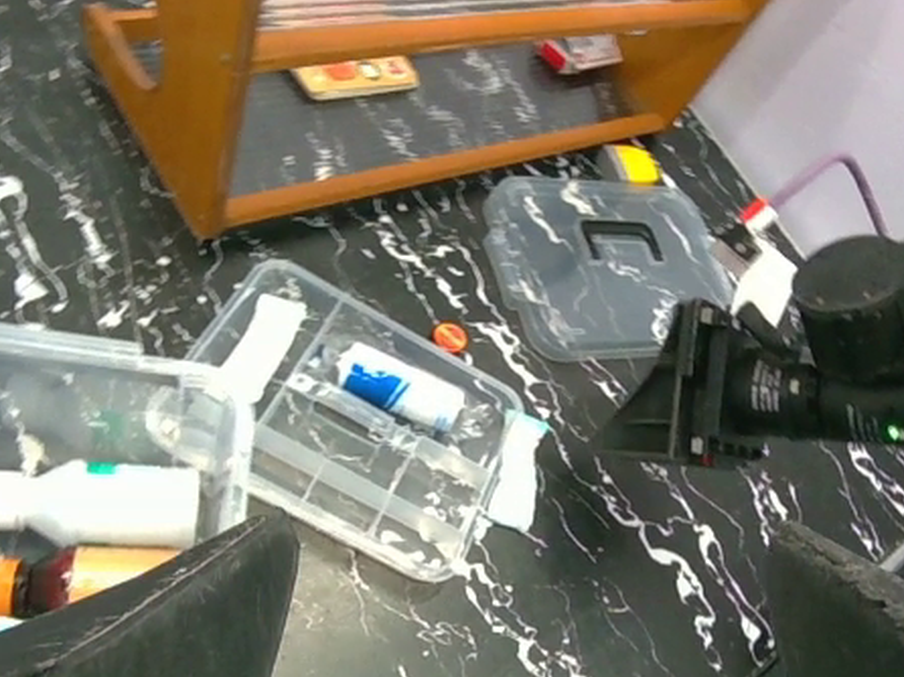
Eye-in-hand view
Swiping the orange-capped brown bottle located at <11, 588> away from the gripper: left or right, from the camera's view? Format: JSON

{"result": "left"}

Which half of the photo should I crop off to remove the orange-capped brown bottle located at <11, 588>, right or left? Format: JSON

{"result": "left"}

